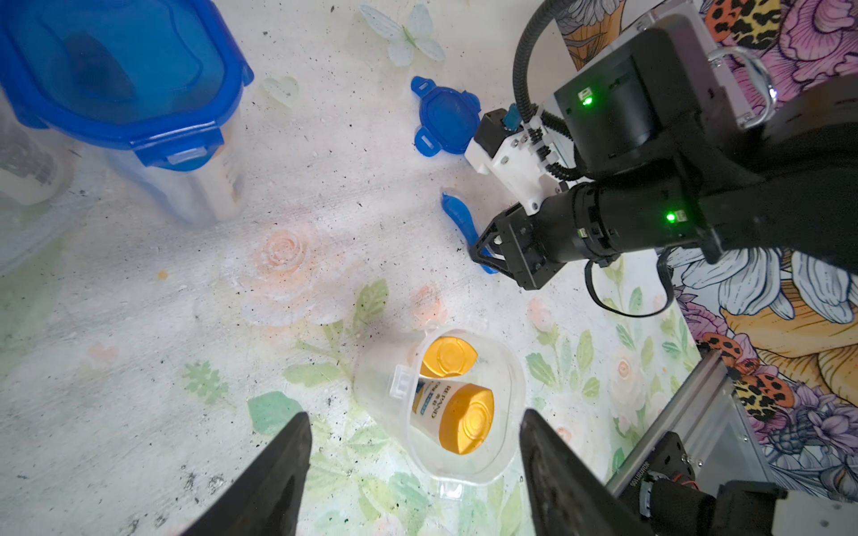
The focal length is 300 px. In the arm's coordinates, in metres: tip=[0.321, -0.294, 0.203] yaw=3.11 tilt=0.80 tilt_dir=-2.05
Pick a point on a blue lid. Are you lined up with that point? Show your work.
Blue lid: at (448, 108)
Spot straight below the gripper: (329, 370)
Offset right in the picture: about 0.128 m
Offset up in the picture: about 0.293 m
Picture right, in the arm's axes = (cos(yaw), sin(yaw)) = (cos(3.11), sin(3.11)) = (-1.000, 0.032)
Picture up, in the arm's axes = (-sin(yaw), cos(yaw)) = (-0.032, -1.000)
Move = offset right * picture right + offset up * picture up = 0.128 * (-1.000, 0.032) + 0.293 * (-0.032, -1.000) = (-0.137, -0.289) m
Goal = tip + move = (0.321, -0.294) + (-0.137, -0.289) = (0.184, -0.583) m
Length of the move = sqrt((-0.137)^2 + (-0.289)^2) = 0.320 m
Lined up (within 0.02 m)? 0.320 >= 0.02, so no
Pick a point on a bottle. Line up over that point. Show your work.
Bottle: at (451, 356)
Spot straight below the gripper: (329, 370)
Offset right in the picture: about 0.055 m
Offset up in the picture: about 0.016 m
Picture right, in the arm's axes = (cos(yaw), sin(yaw)) = (cos(3.11), sin(3.11)) = (-1.000, 0.032)
Picture up, in the arm's axes = (-sin(yaw), cos(yaw)) = (-0.032, -1.000)
Move = offset right * picture right + offset up * picture up = 0.055 * (-1.000, 0.032) + 0.016 * (-0.032, -1.000) = (-0.056, -0.014) m
Goal = tip + move = (0.321, -0.294) + (-0.056, -0.014) = (0.265, -0.308) m
Length of the move = sqrt((-0.056)^2 + (-0.014)^2) = 0.058 m
Already lined up (within 0.02 m)? 0.058 >= 0.02, so no
